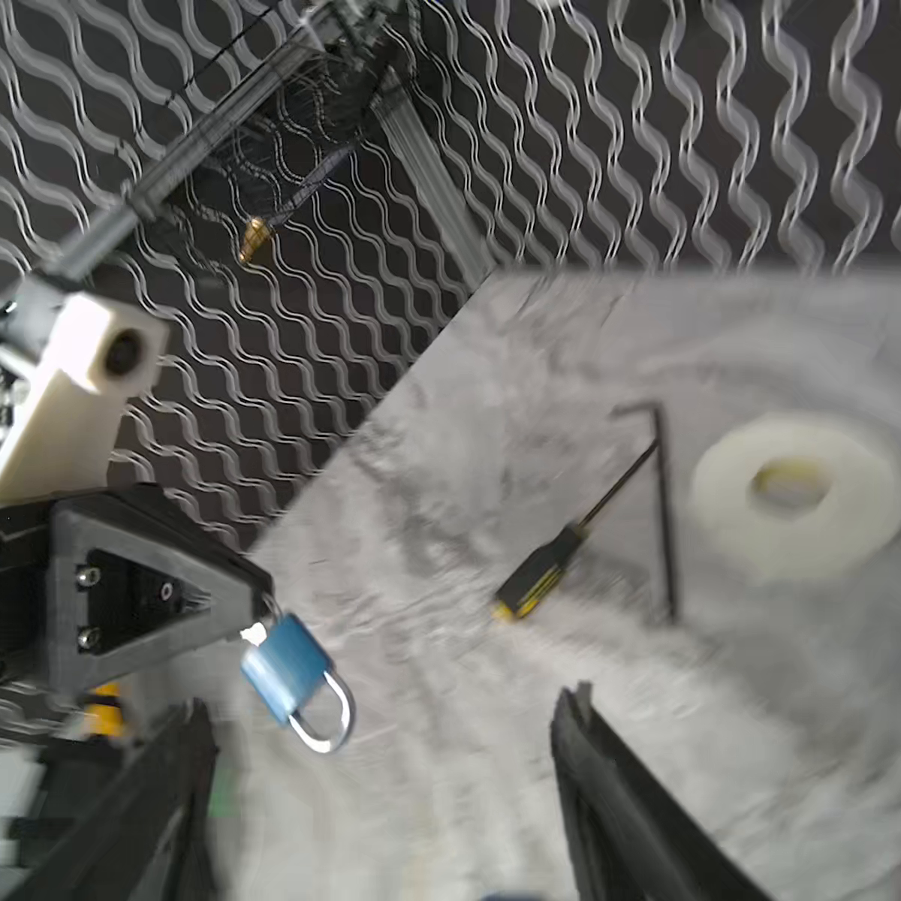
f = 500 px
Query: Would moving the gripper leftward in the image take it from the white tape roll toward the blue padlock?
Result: yes
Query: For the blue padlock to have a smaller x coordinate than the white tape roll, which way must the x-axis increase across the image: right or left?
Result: right
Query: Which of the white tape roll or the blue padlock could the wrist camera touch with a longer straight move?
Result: the white tape roll
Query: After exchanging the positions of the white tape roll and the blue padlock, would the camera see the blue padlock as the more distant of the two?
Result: yes
